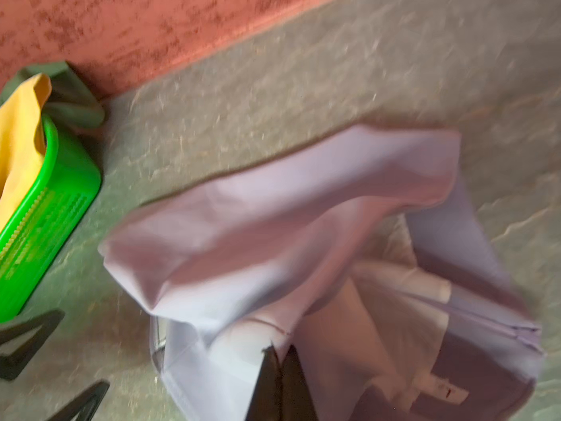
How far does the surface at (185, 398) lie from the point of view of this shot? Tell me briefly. The depth is 10.3in.
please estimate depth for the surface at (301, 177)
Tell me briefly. Depth: 11.3in.
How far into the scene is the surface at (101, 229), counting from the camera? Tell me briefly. About 16.7in from the camera.
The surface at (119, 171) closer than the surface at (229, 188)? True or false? false
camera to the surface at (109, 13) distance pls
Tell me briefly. I'd say 14.7in.
